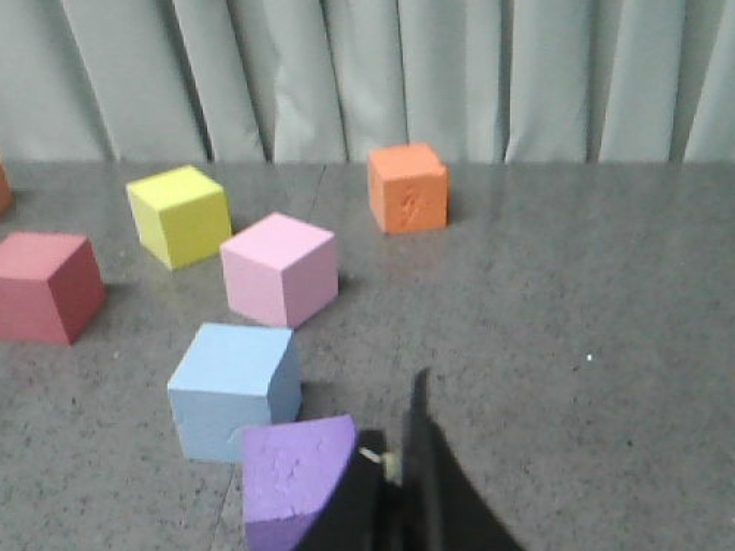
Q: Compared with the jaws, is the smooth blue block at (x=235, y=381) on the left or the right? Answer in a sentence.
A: In this image, the smooth blue block at (x=235, y=381) sits on the gripper's left.
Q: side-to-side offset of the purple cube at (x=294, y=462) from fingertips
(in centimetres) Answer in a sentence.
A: Compared with the fingertips, the purple cube at (x=294, y=462) sits off to the side by 5 cm left.
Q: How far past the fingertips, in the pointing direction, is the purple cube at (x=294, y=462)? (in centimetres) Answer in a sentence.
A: Measured along the approach axis, the fingertips are short of the purple cube at (x=294, y=462) by 21 cm.
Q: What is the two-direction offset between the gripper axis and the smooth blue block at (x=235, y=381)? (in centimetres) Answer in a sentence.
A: In the end effector's frame, pointing the fingers straight at the smooth blue block at (x=235, y=381) calls for a shift of 9 cm left and 12 cm down.
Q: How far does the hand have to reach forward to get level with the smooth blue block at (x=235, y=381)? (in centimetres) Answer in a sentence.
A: Along the tool axis, the smooth blue block at (x=235, y=381) sits beyond the tool tip by 27 cm.
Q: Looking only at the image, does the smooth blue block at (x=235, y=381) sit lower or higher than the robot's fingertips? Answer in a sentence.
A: The smooth blue block at (x=235, y=381) is higher in the image.
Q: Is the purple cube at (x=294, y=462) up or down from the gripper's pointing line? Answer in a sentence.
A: In the end effector's frame, the vertical direction toward the purple cube at (x=294, y=462) is down.
